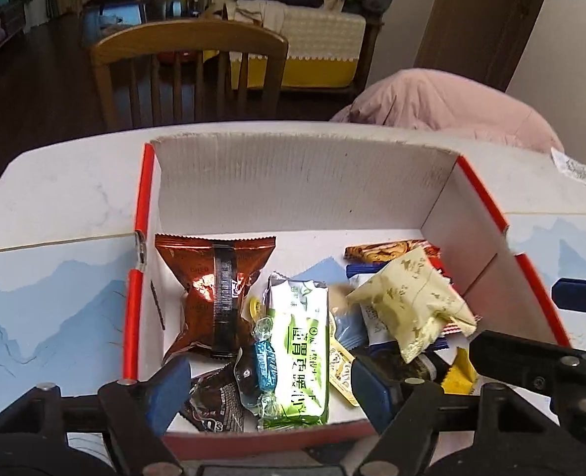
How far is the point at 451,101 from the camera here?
2.339ft

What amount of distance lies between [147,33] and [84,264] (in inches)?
24.92

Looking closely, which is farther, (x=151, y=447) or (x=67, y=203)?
(x=67, y=203)

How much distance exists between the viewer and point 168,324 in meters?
0.277

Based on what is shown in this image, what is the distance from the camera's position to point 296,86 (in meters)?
1.886

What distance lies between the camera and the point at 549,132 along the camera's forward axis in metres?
0.681

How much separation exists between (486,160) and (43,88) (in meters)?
2.606

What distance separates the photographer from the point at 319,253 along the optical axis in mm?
351

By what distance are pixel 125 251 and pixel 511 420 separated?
32.3 cm

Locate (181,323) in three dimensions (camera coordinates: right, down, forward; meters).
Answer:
(-0.087, 0.066, 0.274)

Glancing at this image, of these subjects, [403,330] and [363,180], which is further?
[363,180]

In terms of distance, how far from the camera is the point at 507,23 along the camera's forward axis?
1886 mm

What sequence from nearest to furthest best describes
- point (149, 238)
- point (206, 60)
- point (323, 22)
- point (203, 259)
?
point (149, 238) → point (203, 259) → point (323, 22) → point (206, 60)

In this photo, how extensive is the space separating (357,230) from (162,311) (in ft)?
0.699

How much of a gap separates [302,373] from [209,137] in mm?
186

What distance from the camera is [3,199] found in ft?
1.102

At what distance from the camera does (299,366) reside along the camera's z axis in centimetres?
24.2

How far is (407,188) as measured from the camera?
0.348 m

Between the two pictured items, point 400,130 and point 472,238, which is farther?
point 400,130

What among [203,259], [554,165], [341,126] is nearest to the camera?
[203,259]

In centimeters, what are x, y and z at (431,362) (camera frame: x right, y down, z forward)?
(10.3, 8.9, 24.9)

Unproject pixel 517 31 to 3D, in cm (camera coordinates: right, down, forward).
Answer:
(157.2, -147.1, 193.5)

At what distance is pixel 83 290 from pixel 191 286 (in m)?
0.123
